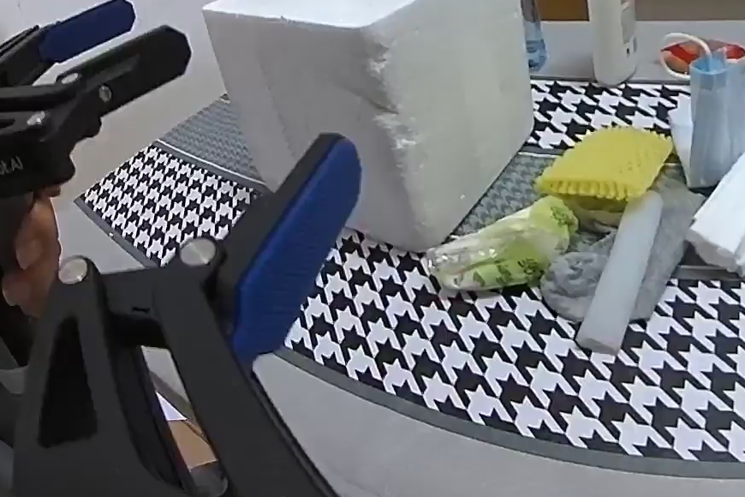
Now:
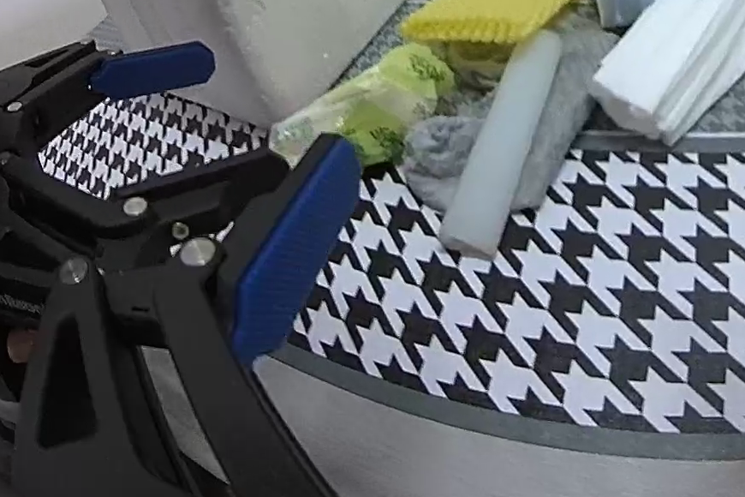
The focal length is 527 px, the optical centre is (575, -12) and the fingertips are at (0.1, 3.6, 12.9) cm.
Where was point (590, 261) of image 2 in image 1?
[688, 354]
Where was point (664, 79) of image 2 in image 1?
[741, 229]
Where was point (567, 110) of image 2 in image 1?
[669, 250]
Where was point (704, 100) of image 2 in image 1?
out of view
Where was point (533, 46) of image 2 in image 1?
[642, 203]
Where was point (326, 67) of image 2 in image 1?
[462, 204]
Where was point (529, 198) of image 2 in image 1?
[643, 312]
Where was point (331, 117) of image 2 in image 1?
[486, 249]
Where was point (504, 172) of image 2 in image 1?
[625, 294]
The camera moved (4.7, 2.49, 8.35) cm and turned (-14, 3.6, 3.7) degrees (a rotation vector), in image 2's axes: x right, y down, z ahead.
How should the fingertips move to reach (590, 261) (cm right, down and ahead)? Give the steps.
Match in image 1: (688, 354)
Lens distortion: too large to triangulate
Depth ≈ 17.1 cm
Right of the camera ≈ 0.5 cm
Down from the camera ≈ 9.8 cm
From the fingertips = (right, down, depth) - fingertips = (0.5, 9.8, 17.1) - (0.1, 3.6, 12.9) = (0.4, 6.2, 4.2) cm
Is that point where the fingertips would close? no
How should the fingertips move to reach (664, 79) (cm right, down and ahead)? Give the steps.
Match in image 1: (741, 229)
Lens distortion: too large to triangulate
Depth ≈ 21.2 cm
Right of the camera = (x - centre x) × depth / focal length = (664 - 575) × 21.2 / 527 = 3.6 cm
Down from the camera = (y - centre y) × depth / focal length = (79 - (-12)) × 21.2 / 527 = 3.7 cm
From the fingertips = (right, down, depth) - fingertips = (3.6, 3.7, 21.2) - (0.1, 3.6, 12.9) = (3.5, 0.1, 8.3) cm
Is that point where the fingertips would close? no
